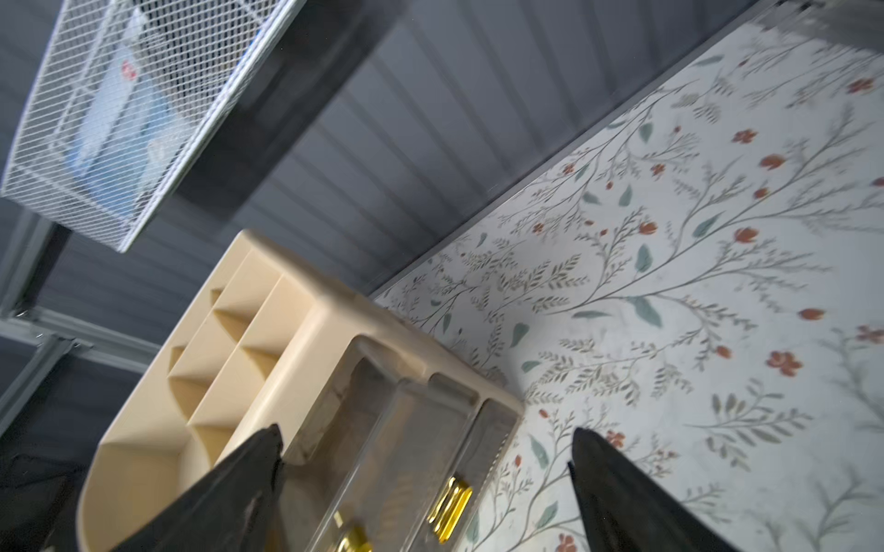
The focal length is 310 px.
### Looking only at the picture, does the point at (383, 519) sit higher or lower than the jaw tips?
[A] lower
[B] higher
A

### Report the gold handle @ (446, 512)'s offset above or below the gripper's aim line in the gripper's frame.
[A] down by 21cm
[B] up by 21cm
A

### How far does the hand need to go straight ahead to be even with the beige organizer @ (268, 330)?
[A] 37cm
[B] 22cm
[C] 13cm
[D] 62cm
C

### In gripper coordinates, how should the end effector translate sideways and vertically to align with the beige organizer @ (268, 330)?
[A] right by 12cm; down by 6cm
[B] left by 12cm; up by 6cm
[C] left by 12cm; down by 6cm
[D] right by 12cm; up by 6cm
C

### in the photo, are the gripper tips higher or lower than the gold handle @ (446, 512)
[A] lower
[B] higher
B

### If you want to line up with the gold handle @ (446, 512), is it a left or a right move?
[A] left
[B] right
B

